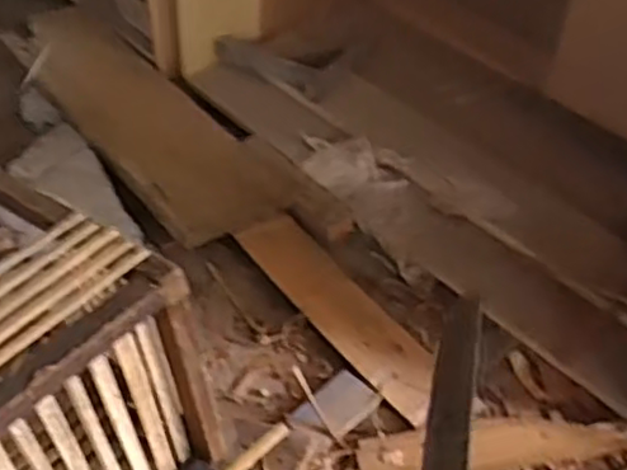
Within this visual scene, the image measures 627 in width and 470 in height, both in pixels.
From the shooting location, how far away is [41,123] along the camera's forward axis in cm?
133.2

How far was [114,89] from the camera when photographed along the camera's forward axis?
134.3 centimetres

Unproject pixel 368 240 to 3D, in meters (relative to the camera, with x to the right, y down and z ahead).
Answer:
(0.074, 0.011, 1.150)

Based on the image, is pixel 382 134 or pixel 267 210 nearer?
pixel 267 210

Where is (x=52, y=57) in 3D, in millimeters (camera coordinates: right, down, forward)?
(-455, -305, 1402)

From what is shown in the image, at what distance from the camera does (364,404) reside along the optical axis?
37.53 inches

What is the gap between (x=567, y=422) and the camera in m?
0.958

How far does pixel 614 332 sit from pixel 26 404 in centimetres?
71.1

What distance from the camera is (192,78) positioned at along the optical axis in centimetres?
139.4

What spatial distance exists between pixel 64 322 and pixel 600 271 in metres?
0.733

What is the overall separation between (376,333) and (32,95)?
0.729 m

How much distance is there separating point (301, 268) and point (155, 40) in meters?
0.514

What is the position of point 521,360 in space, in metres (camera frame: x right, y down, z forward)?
(0.255, 0.158, 1.025)

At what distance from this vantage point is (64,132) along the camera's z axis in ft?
4.208

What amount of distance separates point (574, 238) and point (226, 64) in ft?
2.080

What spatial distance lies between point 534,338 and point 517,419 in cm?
11.1

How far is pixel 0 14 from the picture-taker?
1.663 metres

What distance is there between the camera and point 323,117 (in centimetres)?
130.8

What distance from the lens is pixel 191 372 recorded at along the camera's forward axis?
74.0 cm
